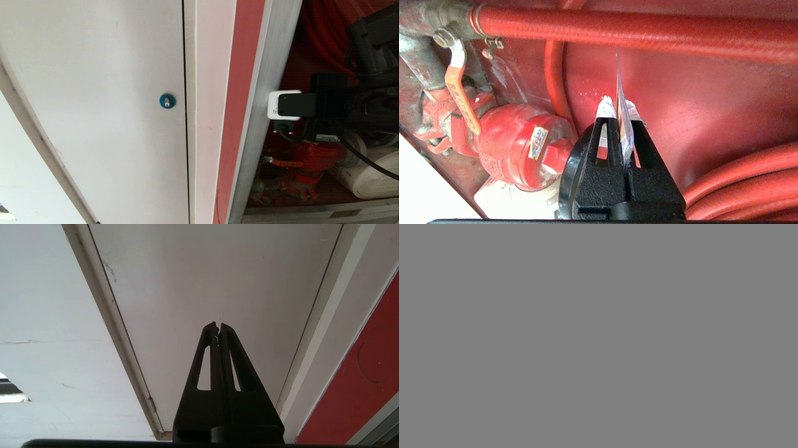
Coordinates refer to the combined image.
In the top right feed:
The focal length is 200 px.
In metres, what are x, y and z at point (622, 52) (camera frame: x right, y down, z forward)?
(0.024, -0.064, 0.209)

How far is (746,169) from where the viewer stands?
0.609ft

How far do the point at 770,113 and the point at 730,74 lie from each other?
0.050m

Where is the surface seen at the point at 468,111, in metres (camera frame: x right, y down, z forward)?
(-0.125, -0.002, 0.188)

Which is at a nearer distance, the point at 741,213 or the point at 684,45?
the point at 684,45

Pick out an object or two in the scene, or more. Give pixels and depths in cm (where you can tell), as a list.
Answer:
- fire hydrant cabinet [695,103]: 20.3 cm
- inspection card [622,124]
- red valve [517,146]: 21.2 cm

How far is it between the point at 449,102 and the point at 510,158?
13.4cm

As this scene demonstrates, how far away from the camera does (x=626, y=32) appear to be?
123 millimetres

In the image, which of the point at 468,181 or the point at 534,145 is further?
the point at 468,181

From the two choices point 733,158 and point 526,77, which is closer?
point 733,158

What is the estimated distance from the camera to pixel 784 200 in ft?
0.554

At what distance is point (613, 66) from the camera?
22.5 centimetres

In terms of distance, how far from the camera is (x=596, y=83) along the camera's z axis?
0.250m

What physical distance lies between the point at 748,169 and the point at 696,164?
7.0 centimetres

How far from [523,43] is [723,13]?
0.231 metres

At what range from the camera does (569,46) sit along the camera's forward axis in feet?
0.773

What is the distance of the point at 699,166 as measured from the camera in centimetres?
24.9

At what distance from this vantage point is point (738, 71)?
0.552 feet
